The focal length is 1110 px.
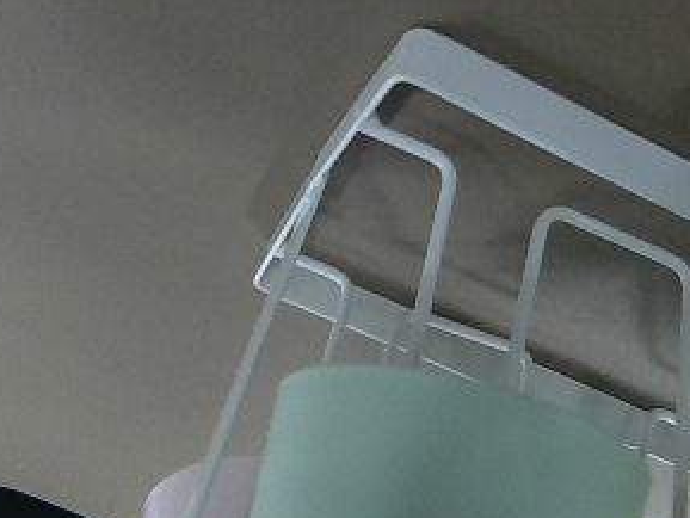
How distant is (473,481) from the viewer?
18.9cm

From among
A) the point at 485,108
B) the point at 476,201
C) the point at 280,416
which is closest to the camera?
the point at 280,416

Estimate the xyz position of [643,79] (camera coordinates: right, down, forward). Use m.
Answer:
(0.064, -0.038, 0.234)

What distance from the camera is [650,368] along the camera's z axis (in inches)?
13.69

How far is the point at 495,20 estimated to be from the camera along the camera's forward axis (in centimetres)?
23.2

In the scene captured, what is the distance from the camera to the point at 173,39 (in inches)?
10.84

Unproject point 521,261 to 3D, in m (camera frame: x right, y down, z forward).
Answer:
(0.051, 0.001, 0.316)

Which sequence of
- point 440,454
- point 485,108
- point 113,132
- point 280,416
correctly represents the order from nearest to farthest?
point 440,454 → point 280,416 → point 485,108 → point 113,132

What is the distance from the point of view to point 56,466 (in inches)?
27.43

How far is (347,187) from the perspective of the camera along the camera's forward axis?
0.311 meters

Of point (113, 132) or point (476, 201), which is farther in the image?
point (113, 132)

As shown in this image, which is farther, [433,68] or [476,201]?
[476,201]

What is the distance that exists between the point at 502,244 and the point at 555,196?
0.105 feet

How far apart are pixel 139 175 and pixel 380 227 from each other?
0.076m

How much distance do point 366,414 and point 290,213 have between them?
0.444ft

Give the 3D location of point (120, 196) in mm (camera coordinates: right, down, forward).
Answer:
(-71, -20, 358)

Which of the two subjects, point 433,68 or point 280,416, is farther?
point 433,68

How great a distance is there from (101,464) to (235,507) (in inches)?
15.26

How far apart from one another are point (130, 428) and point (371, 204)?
30.5 centimetres

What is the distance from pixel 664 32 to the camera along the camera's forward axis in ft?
0.721

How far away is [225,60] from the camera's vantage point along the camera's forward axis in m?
0.276

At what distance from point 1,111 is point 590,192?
0.576 ft

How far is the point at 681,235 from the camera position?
0.913 ft
